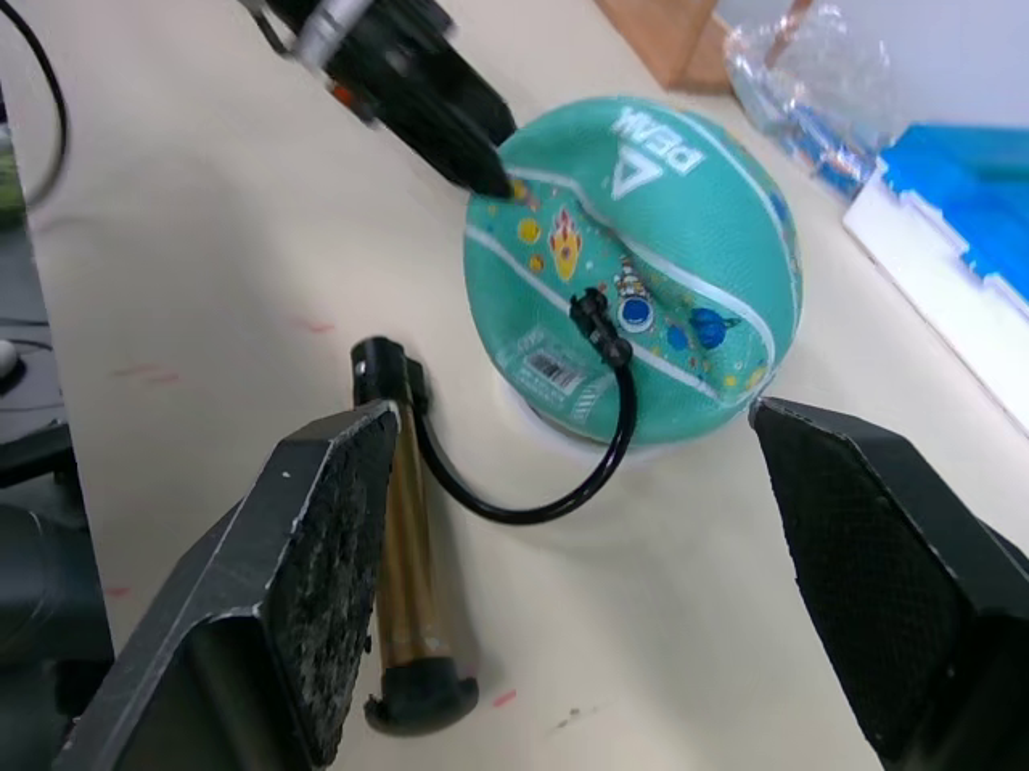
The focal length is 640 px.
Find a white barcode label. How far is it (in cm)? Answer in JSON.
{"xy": [549, 365], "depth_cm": 31.3}
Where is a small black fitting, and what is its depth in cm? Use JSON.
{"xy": [587, 312], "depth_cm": 28.3}
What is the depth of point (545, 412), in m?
0.320
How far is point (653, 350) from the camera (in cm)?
27.8
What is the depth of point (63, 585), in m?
0.441
